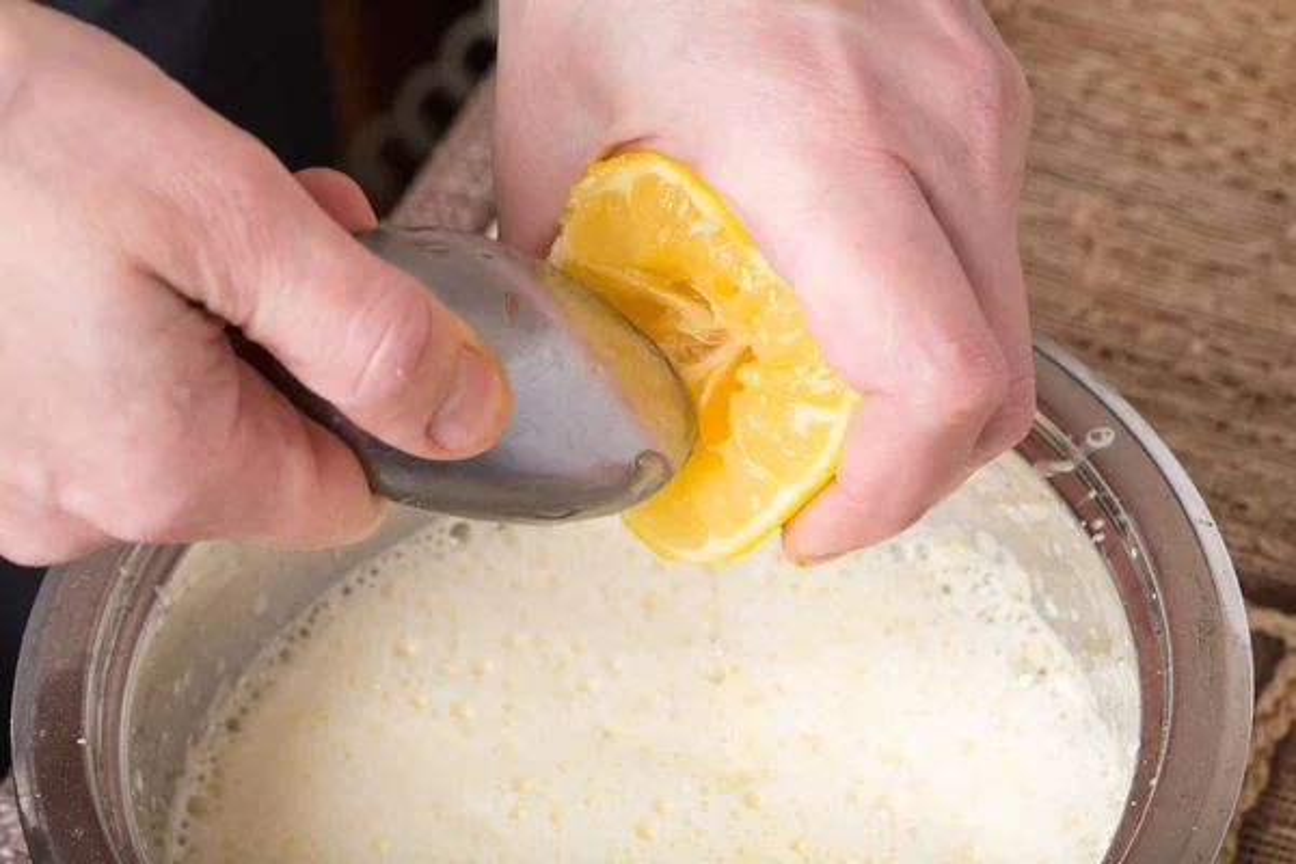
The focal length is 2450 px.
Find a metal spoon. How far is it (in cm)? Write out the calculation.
Pixel: (551, 376)
Opposite edges: (232, 333), (681, 463)
Apparent span = sqrt((681 - 232)**2 + (463 - 333)**2) = 467 px
True span ~ 7.2 cm
Distance from the camera = focal length * true span / apparent span = 2450 * 7.2 / 467 = 37.8 cm
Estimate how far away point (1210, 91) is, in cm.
55.7
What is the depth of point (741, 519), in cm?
40.9
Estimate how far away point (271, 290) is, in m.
0.327
